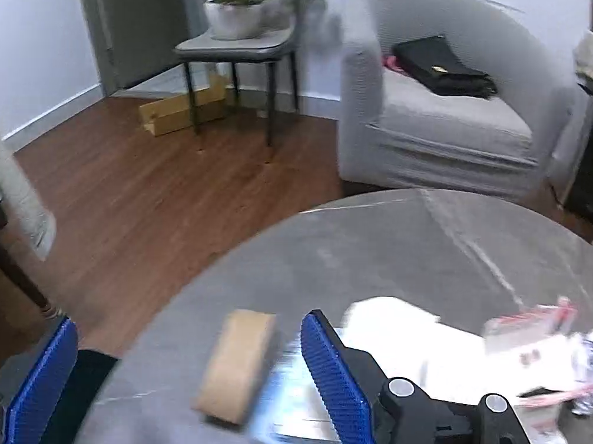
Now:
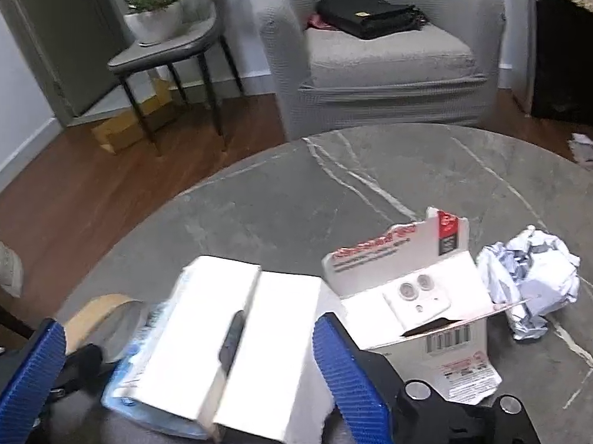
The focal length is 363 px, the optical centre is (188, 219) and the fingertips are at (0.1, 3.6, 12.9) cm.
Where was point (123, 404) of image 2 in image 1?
[280, 439]
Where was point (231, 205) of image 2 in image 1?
[355, 239]
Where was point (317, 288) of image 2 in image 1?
[477, 344]
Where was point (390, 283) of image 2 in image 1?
[514, 350]
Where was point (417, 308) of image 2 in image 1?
[528, 374]
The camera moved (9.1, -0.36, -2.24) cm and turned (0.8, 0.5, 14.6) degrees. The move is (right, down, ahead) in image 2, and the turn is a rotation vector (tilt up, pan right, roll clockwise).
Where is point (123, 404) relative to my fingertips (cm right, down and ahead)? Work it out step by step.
In image 1: (280, 439)
Lens distortion: too large to triangulate
Depth by eye: about 15.3 cm
Right of the camera: about -3.0 cm
Down from the camera: about 8.7 cm
Offset = (right, down, depth) - fingertips = (-3.0, 8.7, 15.3) - (0.1, 3.6, 12.9) = (-3.1, 5.1, 2.4) cm
Between the fingers? no
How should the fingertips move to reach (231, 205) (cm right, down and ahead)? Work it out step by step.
In image 1: (355, 239)
Lens distortion: too large to triangulate
Depth by eye: about 27.0 cm
Right of the camera = (x - centre x) * depth / focal length = (231 - 188) * 27.0 / 363 = 3.2 cm
Down from the camera = (y - centre y) * depth / focal length = (205 - 219) * 27.0 / 363 = -1.0 cm
Offset = (right, down, depth) - fingertips = (3.2, -1.0, 27.0) - (0.1, 3.6, 12.9) = (3.1, -4.6, 14.1) cm
Between the fingers? no
